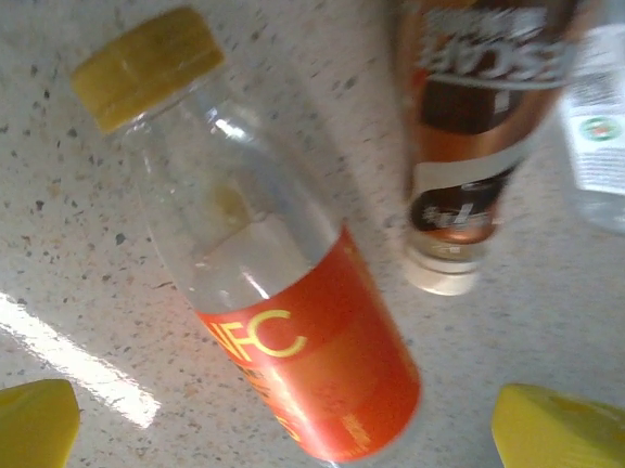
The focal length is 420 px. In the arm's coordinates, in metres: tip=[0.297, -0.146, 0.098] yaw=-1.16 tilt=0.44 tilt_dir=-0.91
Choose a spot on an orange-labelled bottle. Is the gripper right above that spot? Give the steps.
Orange-labelled bottle: at (310, 368)
Where the gripper would land: (237, 332)
Offset right in the picture ≈ 0.020 m
Offset up in the picture ≈ -0.014 m
Picture right, in the arm's axes = (cos(yaw), sin(yaw)) = (cos(-1.16), sin(-1.16)) = (0.399, -0.917)
Picture up, in the arm's axes = (-sin(yaw), cos(yaw)) = (0.917, 0.399)
Move = offset right × picture right + offset up × picture up = 0.020 × (0.399, -0.917) + (-0.014) × (0.917, 0.399) = (-0.005, -0.024) m
Target = tip + move = (0.297, -0.146) + (-0.005, -0.024) = (0.292, -0.170) m
Distance to move = √((-0.005)² + (-0.024)²) = 0.025 m
Lined up (within 0.02 m)? 0.025 ≥ 0.02, so no
